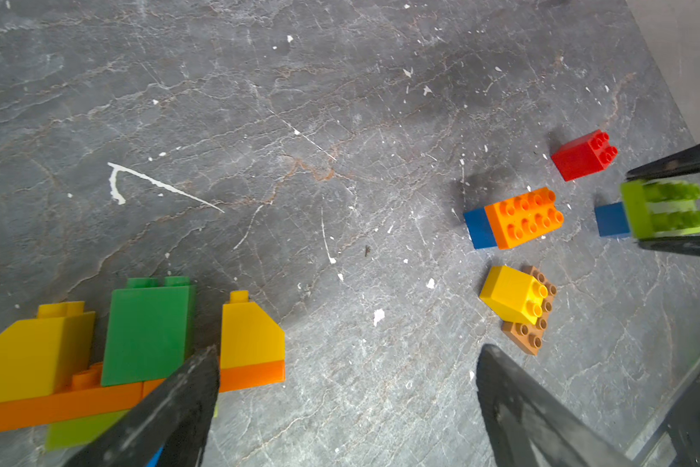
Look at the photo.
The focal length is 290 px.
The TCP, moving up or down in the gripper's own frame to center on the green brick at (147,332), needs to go 2.0 cm down.
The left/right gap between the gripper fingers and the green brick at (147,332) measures 9.2 cm left.
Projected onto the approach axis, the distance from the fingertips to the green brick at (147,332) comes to 3.0 cm.
